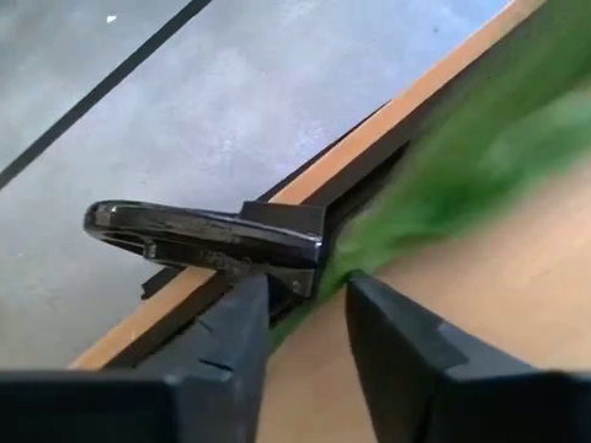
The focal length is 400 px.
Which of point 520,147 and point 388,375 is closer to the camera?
point 388,375

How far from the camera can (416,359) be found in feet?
0.23

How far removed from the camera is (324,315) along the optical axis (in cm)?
13.3

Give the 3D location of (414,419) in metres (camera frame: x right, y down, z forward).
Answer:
(0.021, 0.035, 0.073)

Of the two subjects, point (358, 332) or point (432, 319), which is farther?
point (358, 332)

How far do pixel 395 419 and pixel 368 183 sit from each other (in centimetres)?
7.4

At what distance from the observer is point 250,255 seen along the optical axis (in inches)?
4.87

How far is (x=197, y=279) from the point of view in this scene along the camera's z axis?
128mm

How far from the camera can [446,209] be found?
131mm

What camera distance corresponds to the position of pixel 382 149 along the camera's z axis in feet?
0.43

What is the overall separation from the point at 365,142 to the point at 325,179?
0.059 feet

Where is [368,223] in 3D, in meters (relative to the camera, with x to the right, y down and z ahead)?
(0.023, 0.001, 0.129)

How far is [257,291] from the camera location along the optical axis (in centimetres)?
8.7

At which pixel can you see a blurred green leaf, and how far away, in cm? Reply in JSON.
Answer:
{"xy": [458, 160], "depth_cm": 12.7}

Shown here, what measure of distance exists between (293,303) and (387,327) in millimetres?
50

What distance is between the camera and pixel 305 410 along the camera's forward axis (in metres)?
0.13

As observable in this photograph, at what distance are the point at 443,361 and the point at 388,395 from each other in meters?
0.03

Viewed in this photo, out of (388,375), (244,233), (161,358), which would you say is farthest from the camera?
(244,233)
